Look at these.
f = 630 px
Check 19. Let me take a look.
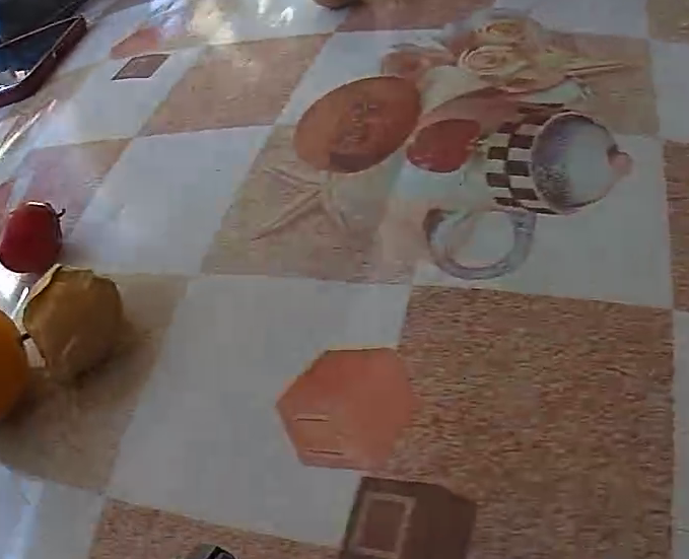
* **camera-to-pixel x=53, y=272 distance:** 0.154 m
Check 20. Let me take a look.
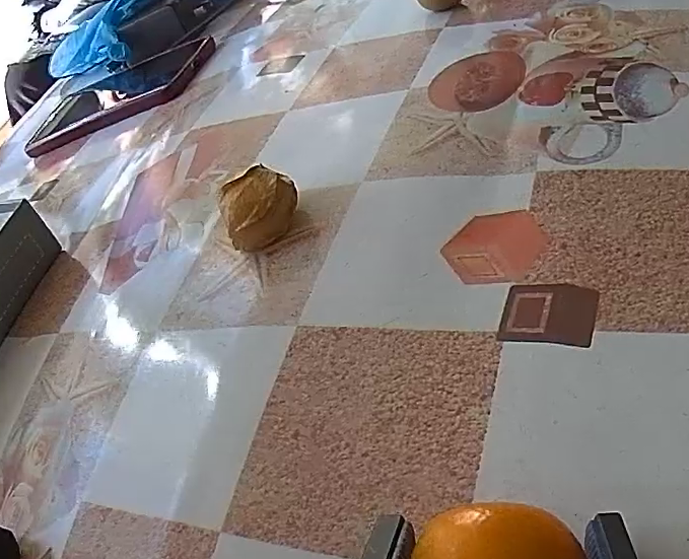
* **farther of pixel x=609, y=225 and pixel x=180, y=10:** pixel x=180, y=10
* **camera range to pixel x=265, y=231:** 0.217 m
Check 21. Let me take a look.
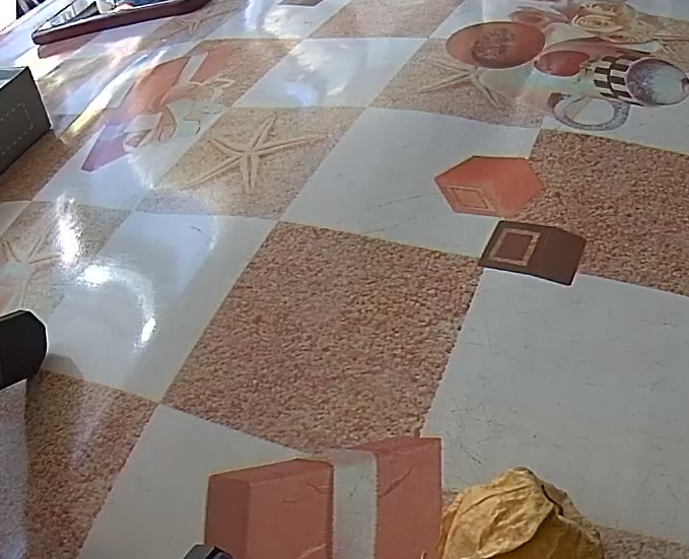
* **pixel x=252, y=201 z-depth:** 0.199 m
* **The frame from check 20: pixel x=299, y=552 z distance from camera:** 0.139 m
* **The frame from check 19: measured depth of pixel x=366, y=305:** 0.152 m
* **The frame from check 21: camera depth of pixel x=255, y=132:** 0.232 m
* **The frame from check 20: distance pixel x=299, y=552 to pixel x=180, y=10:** 0.429 m
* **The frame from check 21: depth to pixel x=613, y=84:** 0.216 m
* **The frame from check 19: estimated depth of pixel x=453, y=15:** 0.240 m
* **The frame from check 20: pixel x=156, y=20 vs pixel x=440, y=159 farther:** pixel x=156, y=20
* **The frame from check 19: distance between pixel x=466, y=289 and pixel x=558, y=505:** 0.057 m
